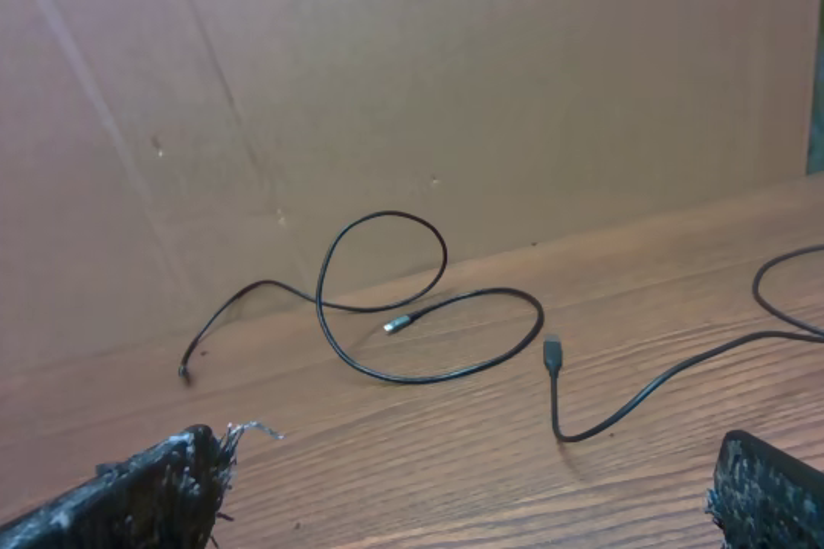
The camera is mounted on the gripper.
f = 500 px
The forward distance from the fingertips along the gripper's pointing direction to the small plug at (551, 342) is 294 millimeters.
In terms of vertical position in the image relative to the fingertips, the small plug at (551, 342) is further up.
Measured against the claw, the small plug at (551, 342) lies right.
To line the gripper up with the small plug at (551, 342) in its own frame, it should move 62 millimeters to the right and 162 millimeters down.
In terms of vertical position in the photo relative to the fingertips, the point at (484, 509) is further down.
